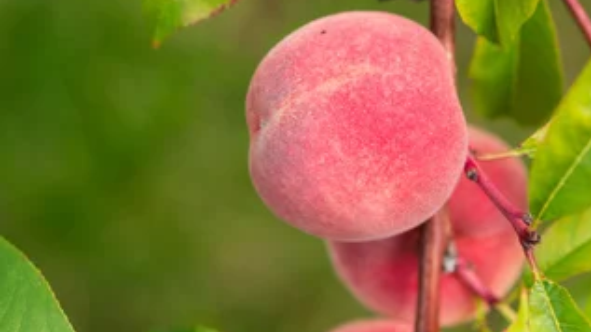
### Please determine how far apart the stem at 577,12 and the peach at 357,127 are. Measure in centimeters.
10.8cm or so.

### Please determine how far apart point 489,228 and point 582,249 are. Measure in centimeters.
11.4cm or so.

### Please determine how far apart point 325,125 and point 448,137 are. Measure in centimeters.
3.5cm or so.

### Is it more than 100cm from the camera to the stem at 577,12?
no

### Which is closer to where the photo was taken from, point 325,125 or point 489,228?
Point 325,125 sits closer.

